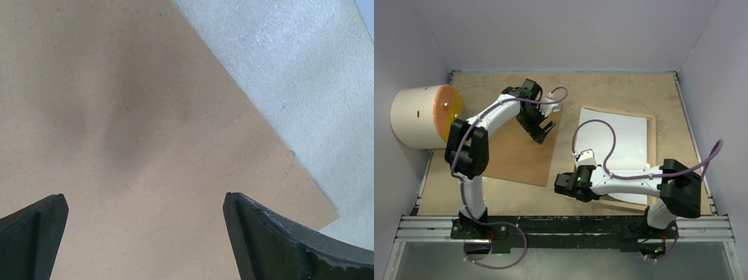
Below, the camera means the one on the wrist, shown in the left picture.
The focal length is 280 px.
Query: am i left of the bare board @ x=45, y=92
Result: no
